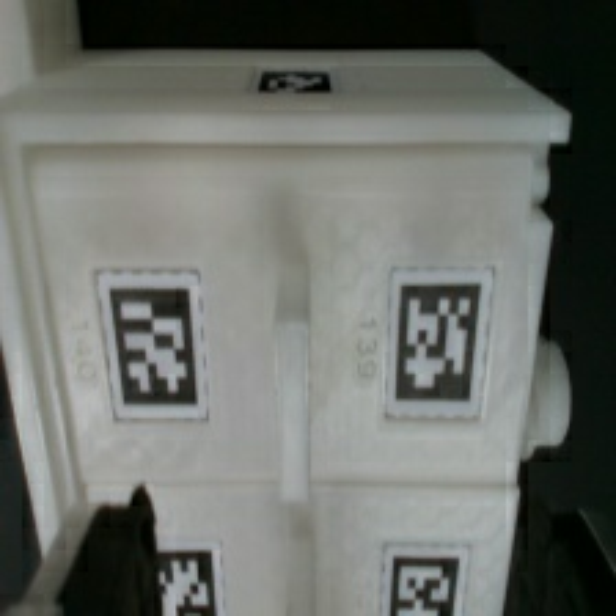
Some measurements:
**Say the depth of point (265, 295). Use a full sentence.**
From the lens, point (265, 295) is about 4.4 inches away.

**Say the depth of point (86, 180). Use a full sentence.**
From the lens, point (86, 180) is about 4.1 inches away.

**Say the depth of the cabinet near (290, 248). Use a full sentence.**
From the lens, the cabinet near (290, 248) is about 4.2 inches away.

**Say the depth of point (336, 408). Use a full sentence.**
From the lens, point (336, 408) is about 4.7 inches away.

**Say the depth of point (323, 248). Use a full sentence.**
From the lens, point (323, 248) is about 4.2 inches away.

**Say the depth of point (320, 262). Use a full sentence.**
From the lens, point (320, 262) is about 4.3 inches away.

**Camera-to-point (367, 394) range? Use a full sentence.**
Along the camera's viewing axis, point (367, 394) is 4.6 inches out.

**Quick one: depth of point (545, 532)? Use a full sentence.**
From where the picture was taken, point (545, 532) is about 3.0 inches away.

